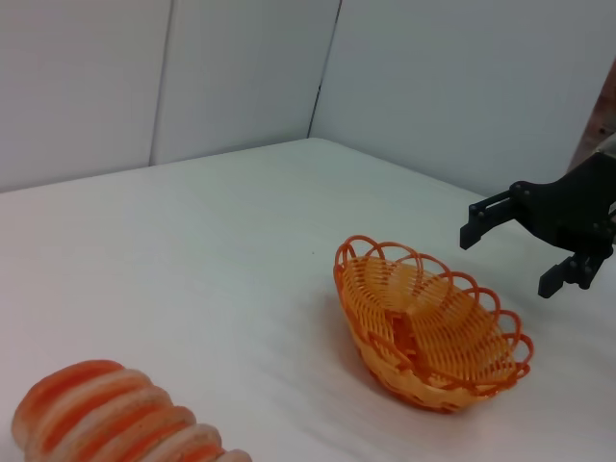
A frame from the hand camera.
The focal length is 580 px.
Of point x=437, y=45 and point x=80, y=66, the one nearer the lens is point x=80, y=66.
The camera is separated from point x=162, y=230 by 49.1cm.
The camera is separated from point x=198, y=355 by 34.9cm.
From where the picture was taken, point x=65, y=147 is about 52.1cm away.
